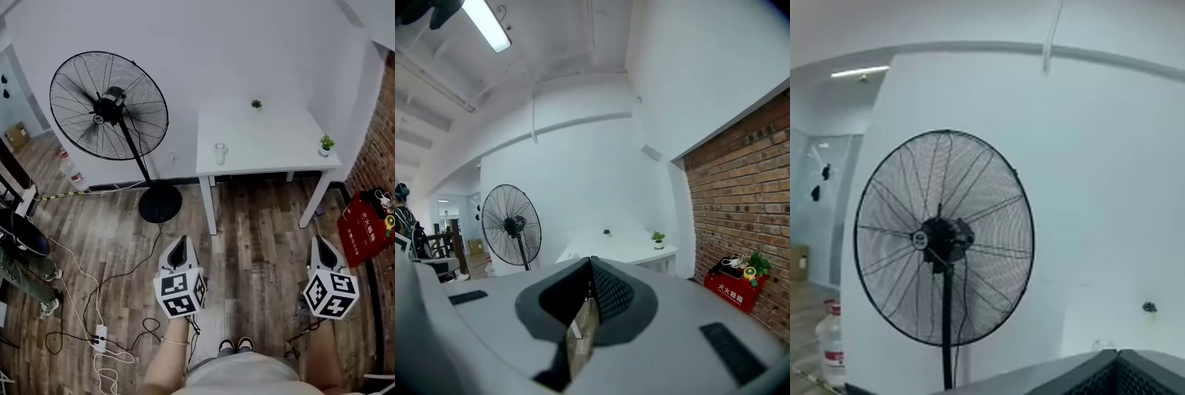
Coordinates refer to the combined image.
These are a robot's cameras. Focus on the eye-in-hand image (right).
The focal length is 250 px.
<question>depth from camera for the fan located at (x=943, y=243)</question>
<answer>36.5 inches</answer>
<question>Please determine how far apart the spot at (x=920, y=366) and the fan located at (x=943, y=243) are.</question>
<answer>30.2 inches</answer>
<question>What's the camera's distance to the spot at (x=1087, y=42)?</question>
<answer>47.9 inches</answer>
<question>I need to know: is the spot at (x=954, y=140) over 20 inches from the camera?</question>
<answer>yes</answer>
